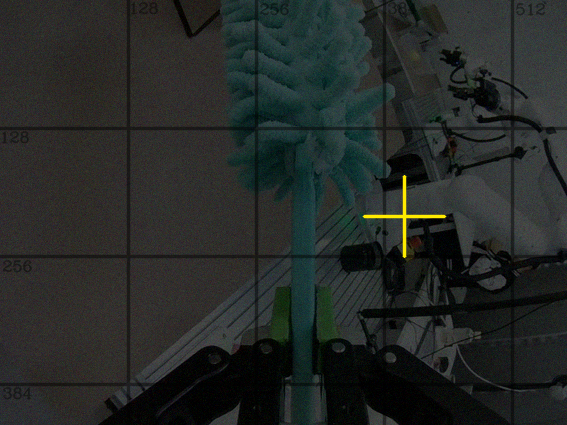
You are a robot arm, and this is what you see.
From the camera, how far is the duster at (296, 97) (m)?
0.126 meters
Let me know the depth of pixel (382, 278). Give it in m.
1.087 meters
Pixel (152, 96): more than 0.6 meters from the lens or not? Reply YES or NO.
NO
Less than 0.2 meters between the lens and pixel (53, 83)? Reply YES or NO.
NO
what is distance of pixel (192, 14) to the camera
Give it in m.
0.455 meters
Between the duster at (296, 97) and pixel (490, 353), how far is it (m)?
3.188 meters
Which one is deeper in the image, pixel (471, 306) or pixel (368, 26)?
Pixel (368, 26)
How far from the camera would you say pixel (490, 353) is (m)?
2.334 meters
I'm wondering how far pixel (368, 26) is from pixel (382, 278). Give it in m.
1.585 meters
